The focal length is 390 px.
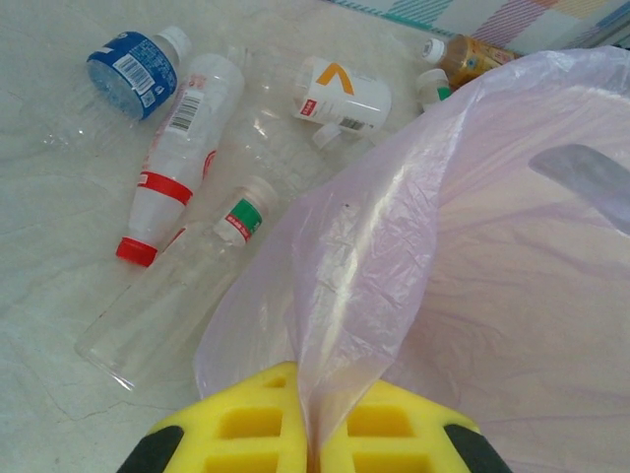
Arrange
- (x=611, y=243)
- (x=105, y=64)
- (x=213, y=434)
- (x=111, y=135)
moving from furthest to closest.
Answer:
(x=111, y=135)
(x=105, y=64)
(x=611, y=243)
(x=213, y=434)

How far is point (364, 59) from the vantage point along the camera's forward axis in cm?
52.7

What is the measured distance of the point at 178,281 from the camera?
353 millimetres

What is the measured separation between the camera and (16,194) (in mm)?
316

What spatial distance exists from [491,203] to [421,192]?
4.71 inches

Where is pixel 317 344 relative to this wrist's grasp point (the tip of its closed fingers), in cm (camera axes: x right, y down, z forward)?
(0.1, -1.4, -1.7)

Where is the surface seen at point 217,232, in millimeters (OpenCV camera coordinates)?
(-84, -5, 352)

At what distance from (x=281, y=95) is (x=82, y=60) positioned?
0.668ft

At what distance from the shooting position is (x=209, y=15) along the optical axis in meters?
0.439

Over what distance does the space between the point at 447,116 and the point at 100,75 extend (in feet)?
1.101

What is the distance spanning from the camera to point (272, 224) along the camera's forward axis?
1.330 feet

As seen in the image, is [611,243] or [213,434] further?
[611,243]

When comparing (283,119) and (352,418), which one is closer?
(352,418)

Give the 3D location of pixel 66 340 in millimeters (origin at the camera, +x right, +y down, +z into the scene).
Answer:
(-194, 82, 306)

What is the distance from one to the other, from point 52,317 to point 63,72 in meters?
0.225

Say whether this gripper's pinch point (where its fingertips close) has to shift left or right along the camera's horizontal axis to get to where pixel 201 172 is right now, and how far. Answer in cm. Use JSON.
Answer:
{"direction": "left", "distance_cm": 9.8}

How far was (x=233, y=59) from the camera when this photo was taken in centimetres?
38.6

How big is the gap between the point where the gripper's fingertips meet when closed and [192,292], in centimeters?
28.5

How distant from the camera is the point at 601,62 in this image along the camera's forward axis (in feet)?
0.421

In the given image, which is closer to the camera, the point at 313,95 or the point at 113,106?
the point at 113,106

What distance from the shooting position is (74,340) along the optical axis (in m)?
0.308

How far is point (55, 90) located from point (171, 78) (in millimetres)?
108

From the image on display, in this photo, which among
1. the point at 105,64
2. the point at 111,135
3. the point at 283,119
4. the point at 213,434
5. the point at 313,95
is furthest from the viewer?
the point at 283,119

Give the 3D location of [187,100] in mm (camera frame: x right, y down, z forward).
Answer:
(-108, -122, 341)

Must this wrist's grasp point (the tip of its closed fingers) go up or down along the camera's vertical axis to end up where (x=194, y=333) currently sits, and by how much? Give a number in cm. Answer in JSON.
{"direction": "down", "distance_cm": 5.1}

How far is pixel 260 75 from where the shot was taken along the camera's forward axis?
17.63 inches
